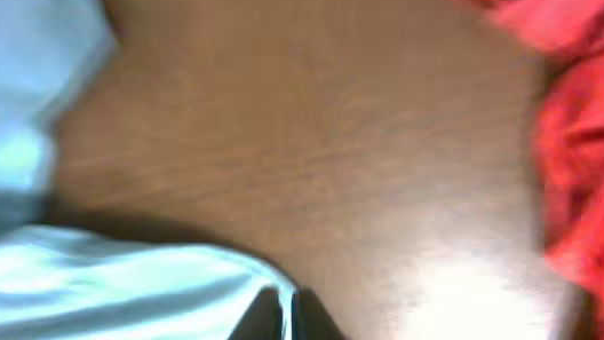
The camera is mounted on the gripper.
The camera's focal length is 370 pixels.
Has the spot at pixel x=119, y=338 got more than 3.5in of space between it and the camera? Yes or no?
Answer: Yes
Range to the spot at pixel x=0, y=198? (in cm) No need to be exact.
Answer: Approximately 18cm.
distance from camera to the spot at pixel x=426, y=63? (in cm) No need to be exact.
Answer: 17cm or so.
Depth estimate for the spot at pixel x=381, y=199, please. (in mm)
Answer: 188mm, roughly.
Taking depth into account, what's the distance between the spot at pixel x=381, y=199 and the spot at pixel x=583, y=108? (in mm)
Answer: Best guess: 94mm.
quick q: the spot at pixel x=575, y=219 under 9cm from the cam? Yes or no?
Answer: No
